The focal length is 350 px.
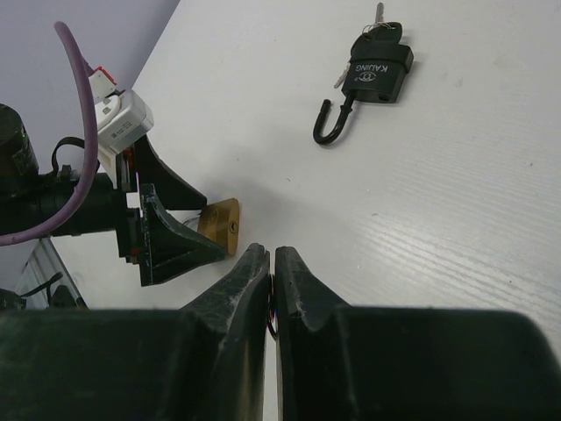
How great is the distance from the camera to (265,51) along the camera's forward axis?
473 mm

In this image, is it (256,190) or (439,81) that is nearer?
(439,81)

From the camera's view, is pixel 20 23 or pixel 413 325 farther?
pixel 20 23

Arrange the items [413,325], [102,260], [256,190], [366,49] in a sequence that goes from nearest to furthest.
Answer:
1. [413,325]
2. [366,49]
3. [256,190]
4. [102,260]

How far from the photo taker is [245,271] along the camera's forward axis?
4.12 inches

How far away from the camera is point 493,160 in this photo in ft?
0.841

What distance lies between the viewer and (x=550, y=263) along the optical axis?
216 mm

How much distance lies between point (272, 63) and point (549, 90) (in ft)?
1.017

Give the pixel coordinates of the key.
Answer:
(272, 309)

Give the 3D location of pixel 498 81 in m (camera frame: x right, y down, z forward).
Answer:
(0.177, -0.102, 0.273)

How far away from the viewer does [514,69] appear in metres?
0.269

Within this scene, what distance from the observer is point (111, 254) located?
53.0 cm

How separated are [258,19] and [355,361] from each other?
0.565 meters

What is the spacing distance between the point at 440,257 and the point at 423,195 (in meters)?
0.052

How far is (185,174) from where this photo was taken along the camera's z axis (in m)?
0.486

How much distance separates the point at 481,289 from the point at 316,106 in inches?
9.61

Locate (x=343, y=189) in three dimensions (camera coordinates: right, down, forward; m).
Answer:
(0.061, -0.017, 0.325)

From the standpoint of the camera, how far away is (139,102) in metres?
0.273
